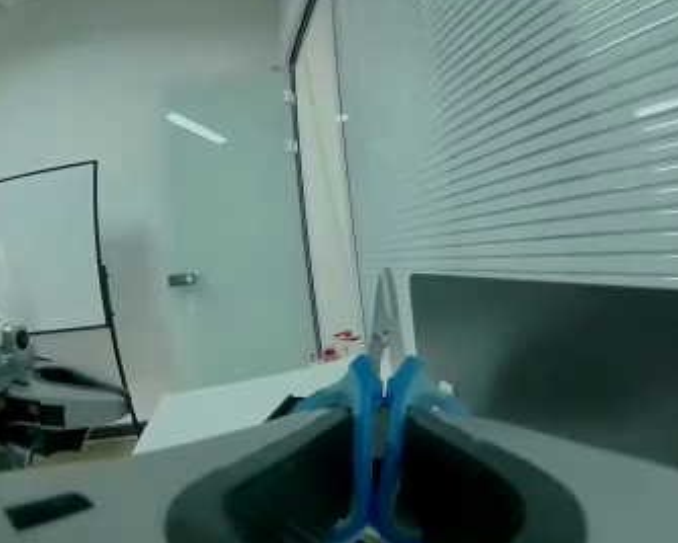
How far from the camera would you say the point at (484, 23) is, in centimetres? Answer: about 34.9 cm
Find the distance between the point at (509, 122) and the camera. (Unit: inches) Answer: about 13.9 in
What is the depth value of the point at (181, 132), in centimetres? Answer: about 175.7 cm
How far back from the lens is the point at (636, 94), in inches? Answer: about 7.4 in
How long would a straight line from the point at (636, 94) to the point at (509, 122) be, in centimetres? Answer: about 17.7 cm
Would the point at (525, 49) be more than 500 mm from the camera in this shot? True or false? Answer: false
